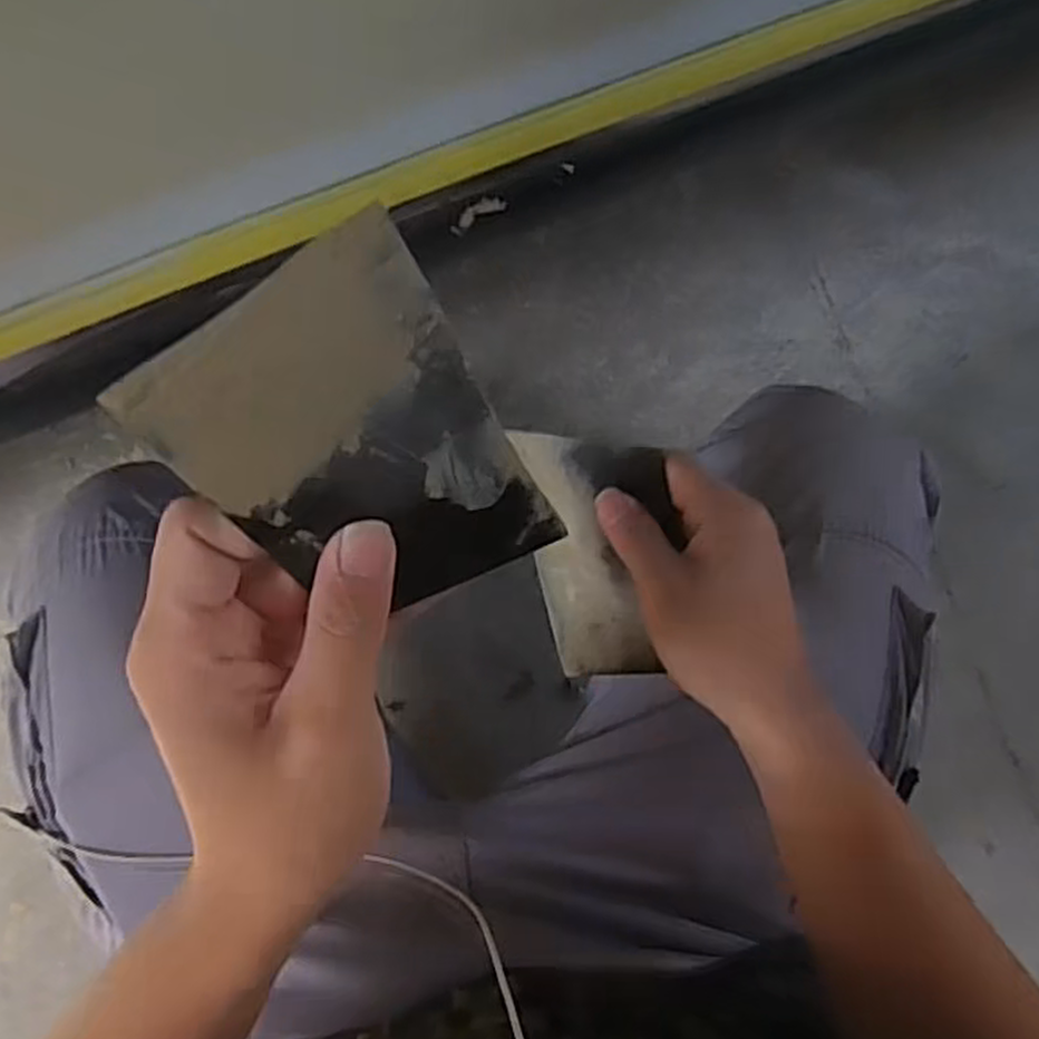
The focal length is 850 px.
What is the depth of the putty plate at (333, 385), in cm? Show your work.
Edge pixels: (238, 298), (413, 606)
Real size ≈ 9.6 cm
Size in pixels = sqrt((413 - 238)^2 + (606 - 298)^2) = 354 px
Depth = focal length * real size / size in pixels = 850 * 9.6 / 354 = 23.1 cm
